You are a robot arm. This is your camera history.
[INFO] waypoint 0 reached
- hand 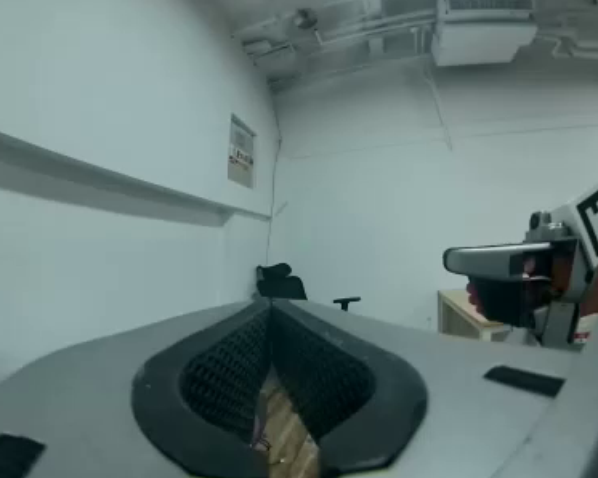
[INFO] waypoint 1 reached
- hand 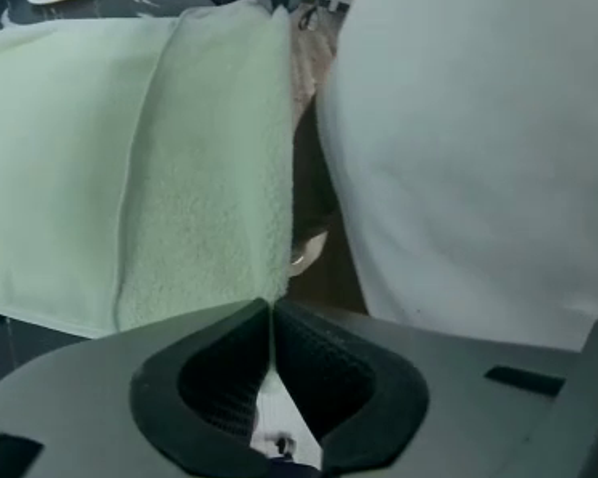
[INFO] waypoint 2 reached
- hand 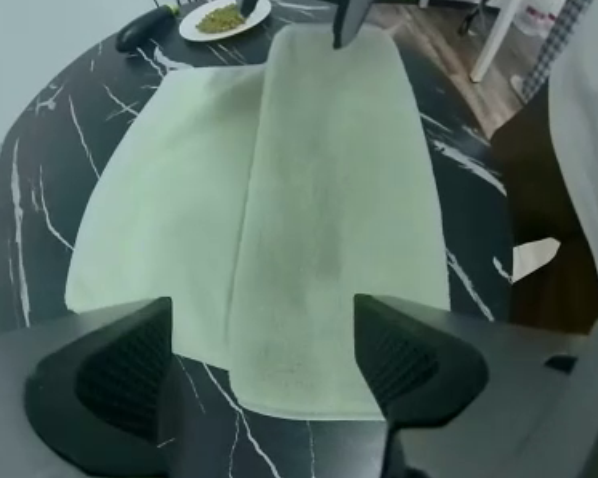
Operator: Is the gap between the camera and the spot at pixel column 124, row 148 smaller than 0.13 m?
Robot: Nope.
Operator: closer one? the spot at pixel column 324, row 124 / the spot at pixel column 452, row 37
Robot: The spot at pixel column 324, row 124.
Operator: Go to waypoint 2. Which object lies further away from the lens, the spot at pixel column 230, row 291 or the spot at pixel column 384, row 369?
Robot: The spot at pixel column 230, row 291.
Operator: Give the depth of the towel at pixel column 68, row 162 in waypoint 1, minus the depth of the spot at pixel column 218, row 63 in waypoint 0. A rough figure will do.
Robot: -1.4 m.
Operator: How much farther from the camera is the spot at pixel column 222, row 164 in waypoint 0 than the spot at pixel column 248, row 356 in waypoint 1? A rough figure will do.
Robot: 1.5 m.
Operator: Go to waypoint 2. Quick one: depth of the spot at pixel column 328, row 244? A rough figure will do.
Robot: 0.2 m.
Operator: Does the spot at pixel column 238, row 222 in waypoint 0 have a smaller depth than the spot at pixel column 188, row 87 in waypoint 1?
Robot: Nope.
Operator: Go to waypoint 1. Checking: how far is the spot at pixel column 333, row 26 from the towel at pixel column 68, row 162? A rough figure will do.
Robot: 2.1 m.
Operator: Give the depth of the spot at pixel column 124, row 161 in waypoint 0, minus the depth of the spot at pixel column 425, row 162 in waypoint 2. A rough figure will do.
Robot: 0.7 m.
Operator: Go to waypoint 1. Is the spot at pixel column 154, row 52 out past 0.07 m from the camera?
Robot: Yep.
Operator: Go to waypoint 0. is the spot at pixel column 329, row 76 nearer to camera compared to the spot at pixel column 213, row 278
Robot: Nope.
